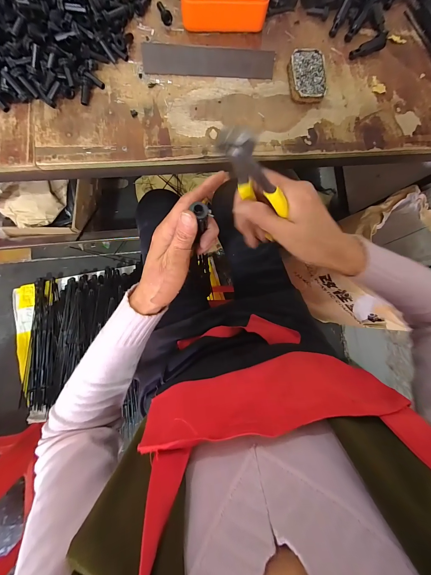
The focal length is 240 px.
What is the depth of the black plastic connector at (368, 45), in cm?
43.9
